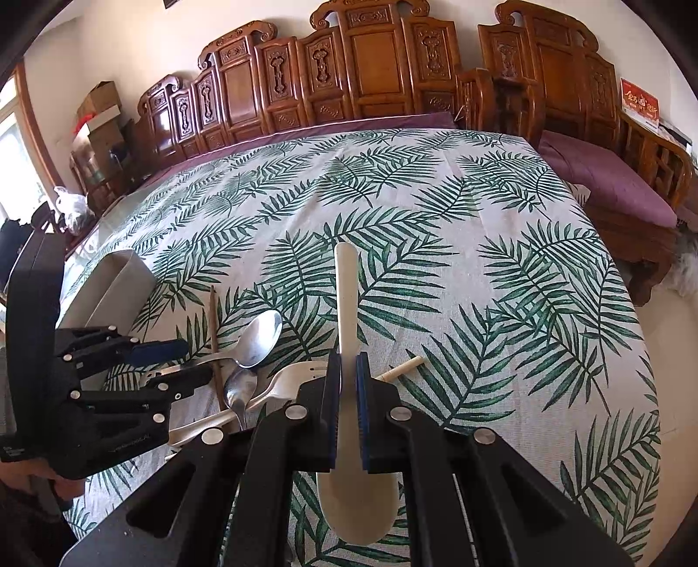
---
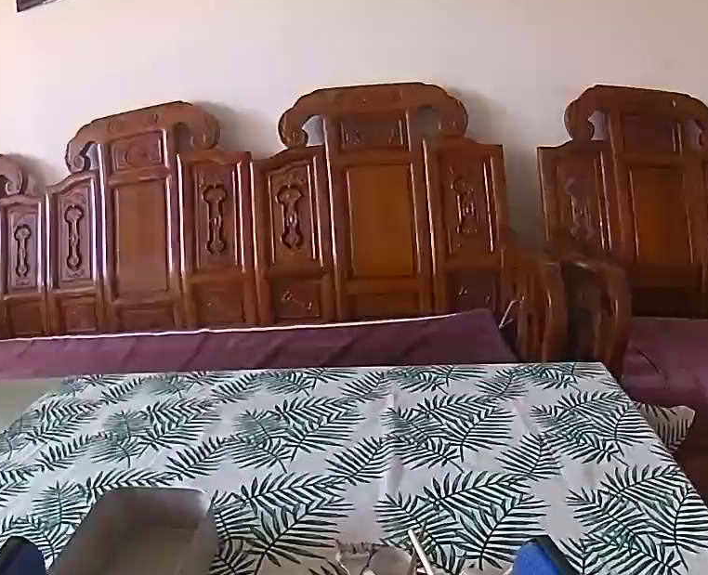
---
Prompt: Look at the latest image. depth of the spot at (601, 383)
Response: The depth is 33 inches.

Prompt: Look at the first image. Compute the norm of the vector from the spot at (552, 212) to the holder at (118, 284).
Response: Close to 20 inches.

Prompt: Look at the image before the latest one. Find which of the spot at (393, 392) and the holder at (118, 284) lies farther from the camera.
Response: The holder at (118, 284) is the more distant one.

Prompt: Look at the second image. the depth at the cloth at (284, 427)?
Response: The cloth at (284, 427) sits about 29 inches away.

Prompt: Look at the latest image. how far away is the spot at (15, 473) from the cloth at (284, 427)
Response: Around 15 inches, point to point.

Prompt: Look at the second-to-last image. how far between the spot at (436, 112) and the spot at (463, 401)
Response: They're about 45 inches apart.

